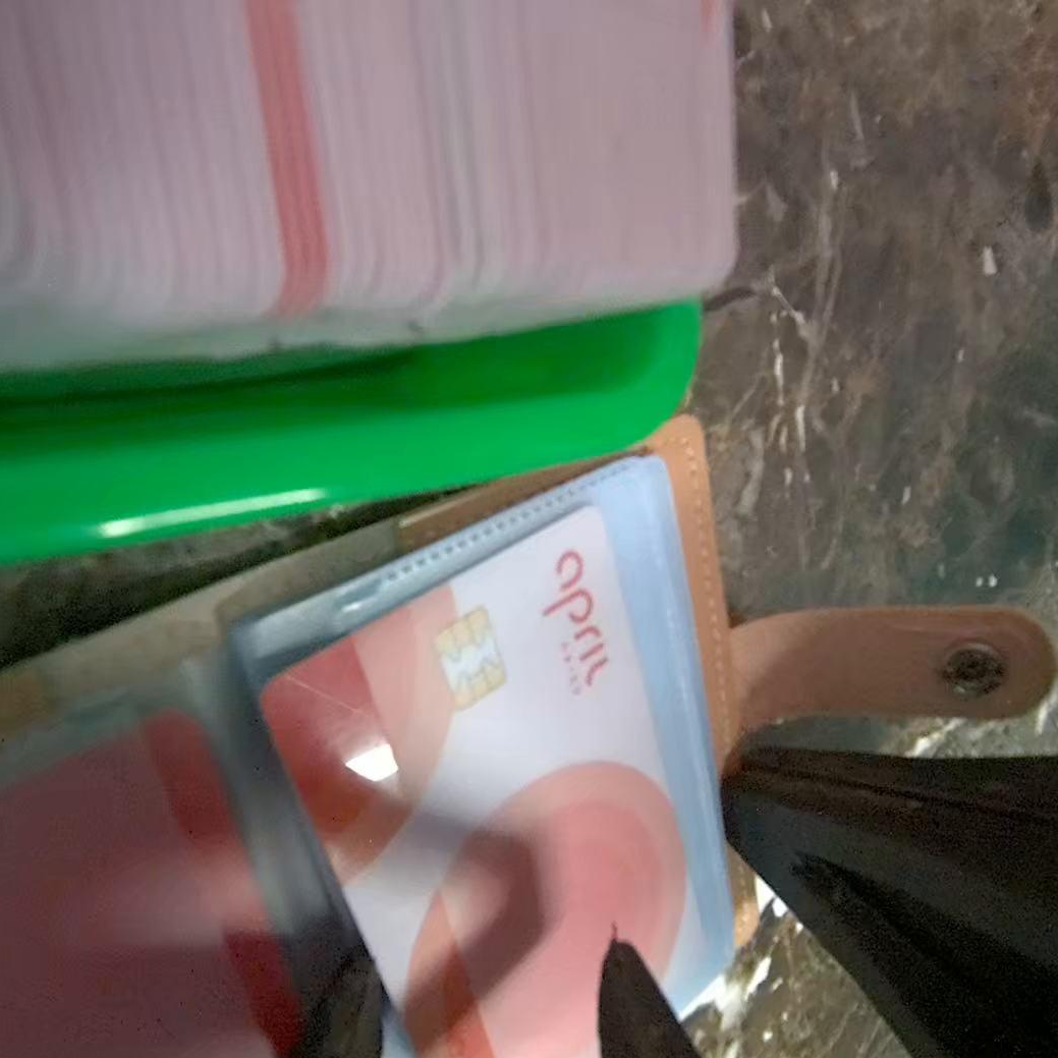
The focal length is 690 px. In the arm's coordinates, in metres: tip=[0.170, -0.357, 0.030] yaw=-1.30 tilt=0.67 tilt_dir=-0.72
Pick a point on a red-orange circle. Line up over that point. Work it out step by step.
Red-orange circle: at (511, 806)
Going straight down, the gripper lands at: (470, 965)
Error right in the image ≈ 0.006 m
Error up in the image ≈ 0.021 m
Image right, in the arm's axes = (cos(yaw), sin(yaw)) = (cos(-1.30), sin(-1.30)) = (0.267, -0.964)
Image up, in the arm's axes = (-sin(yaw), cos(yaw)) = (0.964, 0.267)
Move = error right * image right + error up * image up = 0.006 * (0.267, -0.964) + 0.021 * (0.964, 0.267) = (0.022, 0.000) m
New position = tip + move = (0.170, -0.357) + (0.022, 0.000) = (0.192, -0.357) m
Distance to move = sqrt(0.022^2 + 0.000^2) = 0.022 m
Lined up before the move (within 0.02 m)? 0.022 >= 0.02, so no
